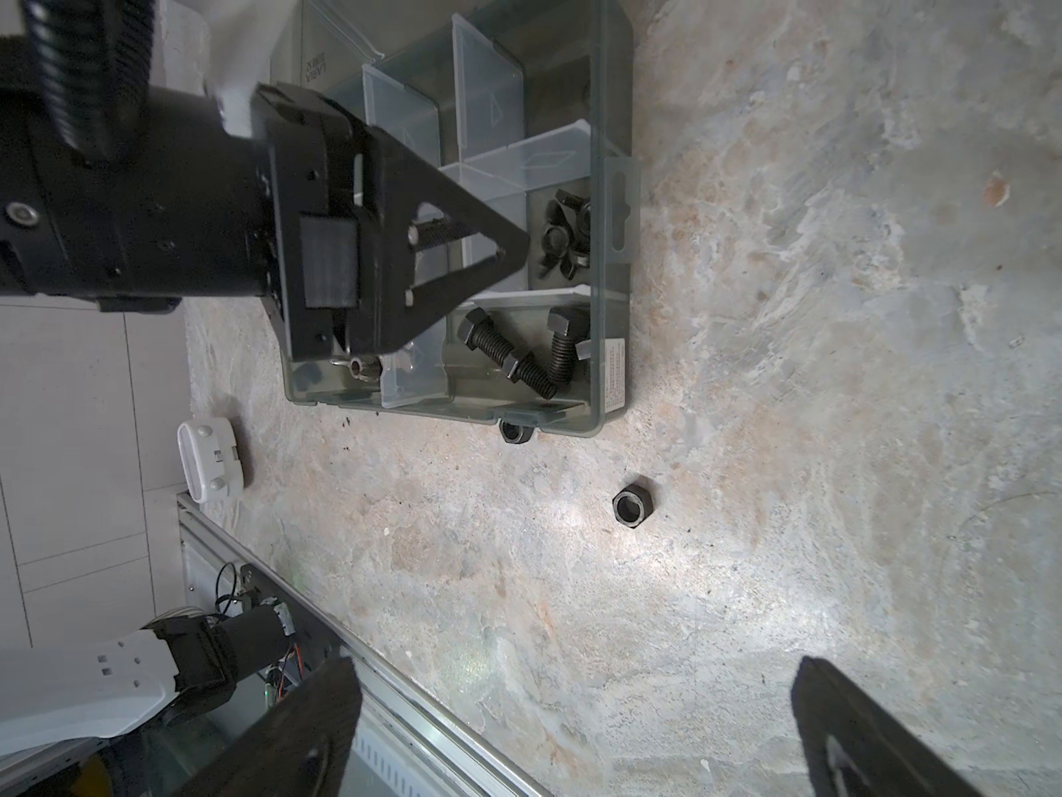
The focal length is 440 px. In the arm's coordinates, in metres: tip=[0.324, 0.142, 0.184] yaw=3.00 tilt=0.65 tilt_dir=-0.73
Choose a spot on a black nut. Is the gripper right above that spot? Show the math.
Black nut: at (632, 505)
Spot straight below the gripper: (739, 494)
Offset right in the image ~ -0.060 m
Offset up in the image ~ -0.014 m
Image right, in the arm's axes = (cos(yaw), sin(yaw)) = (cos(3.00), sin(3.00)) = (-0.990, 0.141)
Image up, in the arm's axes = (-sin(yaw), cos(yaw)) = (-0.141, -0.990)
Move = offset right * image right + offset up * image up = -0.060 * (-0.990, 0.141) + (-0.014) * (-0.141, -0.990) = (0.061, 0.005) m
New position = tip + move = (0.324, 0.142) + (0.061, 0.005) = (0.385, 0.147) m
Length of the move = sqrt(0.061**2 + 0.005**2) = 0.061 m
Lined up (within 0.02 m)? 0.061 >= 0.02, so no
